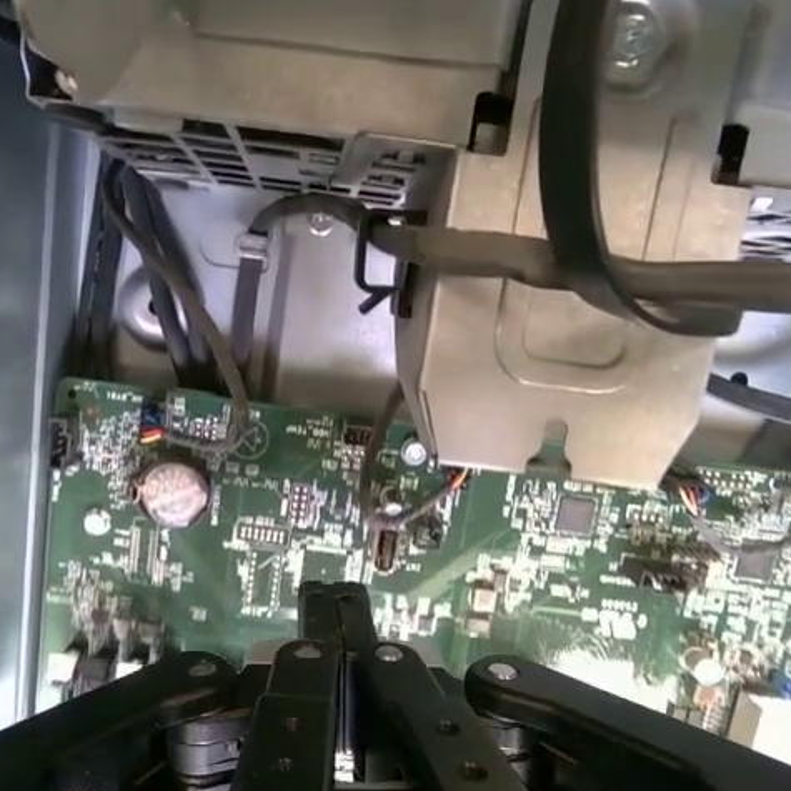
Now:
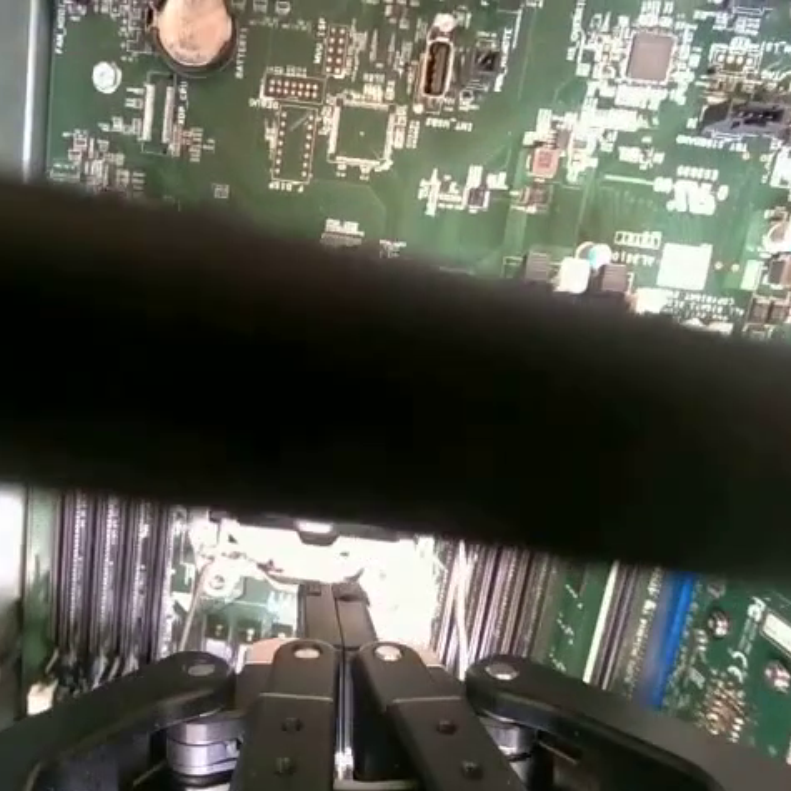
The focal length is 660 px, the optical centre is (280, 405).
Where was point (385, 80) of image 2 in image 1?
[343, 530]
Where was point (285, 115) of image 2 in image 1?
[255, 556]
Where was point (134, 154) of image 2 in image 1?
[121, 582]
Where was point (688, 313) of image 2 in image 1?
hidden
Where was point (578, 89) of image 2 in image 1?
[513, 538]
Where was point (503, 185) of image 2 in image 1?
[449, 614]
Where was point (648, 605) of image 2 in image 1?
out of view
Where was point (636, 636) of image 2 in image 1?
out of view
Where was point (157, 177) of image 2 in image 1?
[142, 601]
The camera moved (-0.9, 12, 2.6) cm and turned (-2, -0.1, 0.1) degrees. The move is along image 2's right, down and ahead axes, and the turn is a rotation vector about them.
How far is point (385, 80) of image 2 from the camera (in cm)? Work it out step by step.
Match in image 1: (343, 530)
Lens distortion: small
Corrected for the turn = (343, 530) rotated by (2, 0.1, -0.1) degrees = (344, 506)
Shift in y = 506 − 80 = 426 px
Pixels from centre = 506 − 405 = 101 px
Depth = (focal length × move down − pixels from centre × move ahead) ÷ shift = (660 × 12 − 101 × 2.6) ÷ 426 = (7920 − 262.6) ÷ 426 = 7657.4 ÷ 426 = 18.0 cm
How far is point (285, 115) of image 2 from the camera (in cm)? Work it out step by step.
Match in image 1: (255, 556)
Lens distortion: small
Corrected for the turn = (255, 556) rotated by (2, 0.1, -0.1) degrees = (257, 532)
Shift in y = 532 − 115 = 417 px
Pixels from centre = 532 − 405 = 127 px
Depth = (focal length × move down − pixels from centre × move ahead) ÷ shift = (660 × 12 − 127 × 2.6) ÷ 417 = (7920 − 330.2) ÷ 417 = 7589.8 ÷ 417 = 18.2 cm
